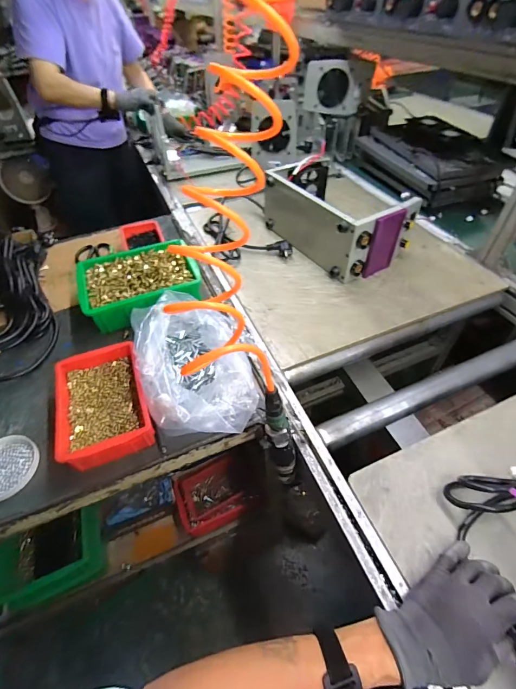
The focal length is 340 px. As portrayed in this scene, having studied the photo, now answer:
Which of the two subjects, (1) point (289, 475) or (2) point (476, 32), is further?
(2) point (476, 32)

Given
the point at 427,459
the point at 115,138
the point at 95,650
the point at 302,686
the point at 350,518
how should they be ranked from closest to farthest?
the point at 302,686 → the point at 350,518 → the point at 427,459 → the point at 95,650 → the point at 115,138

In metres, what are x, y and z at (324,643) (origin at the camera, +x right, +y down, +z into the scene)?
(0.070, 0.310, 0.351)

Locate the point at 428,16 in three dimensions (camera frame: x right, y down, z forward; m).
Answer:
(0.399, -0.767, 0.790)

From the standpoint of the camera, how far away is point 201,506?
833 mm

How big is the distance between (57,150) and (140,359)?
1.189 m

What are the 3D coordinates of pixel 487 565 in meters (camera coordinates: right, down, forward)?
(0.277, 0.267, 0.409)

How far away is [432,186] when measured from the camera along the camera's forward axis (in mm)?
987

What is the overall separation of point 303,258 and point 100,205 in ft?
3.345

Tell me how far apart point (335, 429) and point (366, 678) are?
1.023ft

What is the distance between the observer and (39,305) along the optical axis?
28.84 inches

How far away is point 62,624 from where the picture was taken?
37.25 inches

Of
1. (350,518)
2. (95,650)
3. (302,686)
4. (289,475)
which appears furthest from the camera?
(95,650)

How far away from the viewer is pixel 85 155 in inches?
52.17

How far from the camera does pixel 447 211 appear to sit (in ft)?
3.379

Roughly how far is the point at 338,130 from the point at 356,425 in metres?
1.192

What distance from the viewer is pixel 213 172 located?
1292 millimetres

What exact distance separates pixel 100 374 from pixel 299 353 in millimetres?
380

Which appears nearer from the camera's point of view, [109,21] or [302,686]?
[302,686]

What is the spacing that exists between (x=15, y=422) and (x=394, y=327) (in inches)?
29.68

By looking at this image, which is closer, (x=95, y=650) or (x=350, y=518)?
(x=350, y=518)

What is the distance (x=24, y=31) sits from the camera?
1014 millimetres

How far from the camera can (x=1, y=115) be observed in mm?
1697
